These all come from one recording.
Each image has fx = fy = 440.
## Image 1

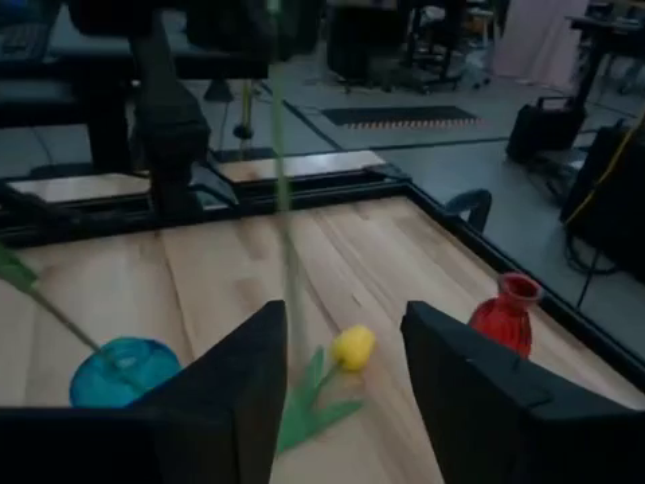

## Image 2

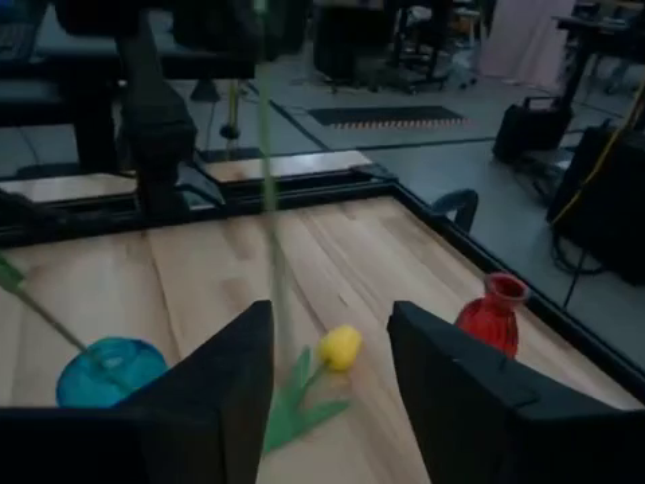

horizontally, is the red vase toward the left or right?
Right
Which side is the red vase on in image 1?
Right
